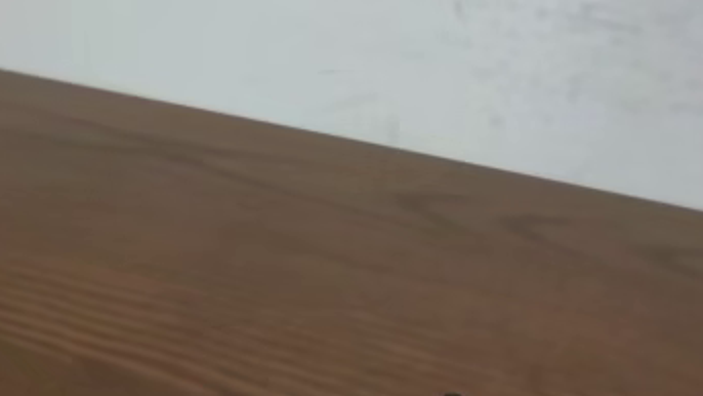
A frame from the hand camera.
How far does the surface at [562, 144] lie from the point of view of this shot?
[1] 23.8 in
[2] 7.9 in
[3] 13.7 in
[1] 23.8 in

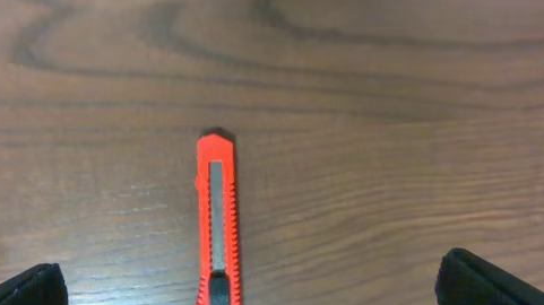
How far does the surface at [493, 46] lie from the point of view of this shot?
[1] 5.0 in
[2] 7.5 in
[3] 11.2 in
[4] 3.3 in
[3] 11.2 in

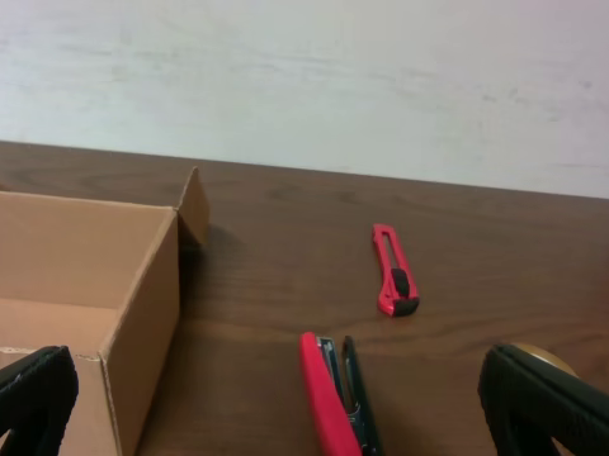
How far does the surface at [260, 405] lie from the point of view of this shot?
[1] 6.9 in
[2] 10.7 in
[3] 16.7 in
[2] 10.7 in

